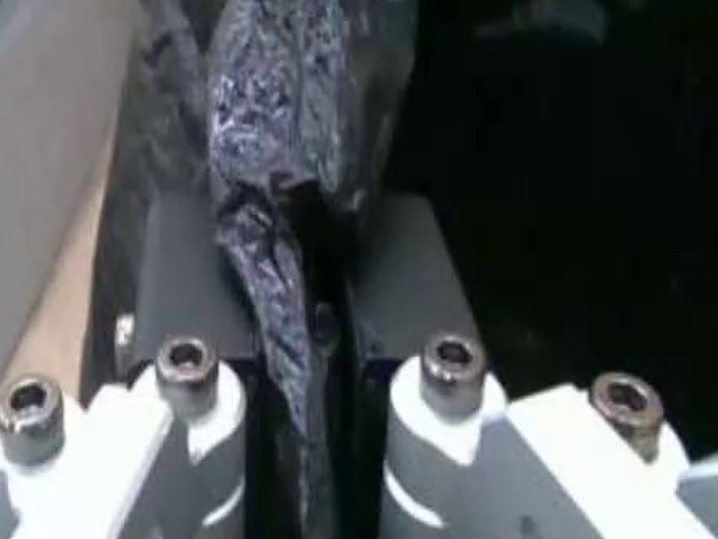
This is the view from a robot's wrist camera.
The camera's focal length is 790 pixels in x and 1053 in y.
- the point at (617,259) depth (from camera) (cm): 23.4
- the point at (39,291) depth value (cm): 70.4
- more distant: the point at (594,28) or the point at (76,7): point at (76,7)
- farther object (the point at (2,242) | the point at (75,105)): point at (75,105)
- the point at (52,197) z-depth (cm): 73.4
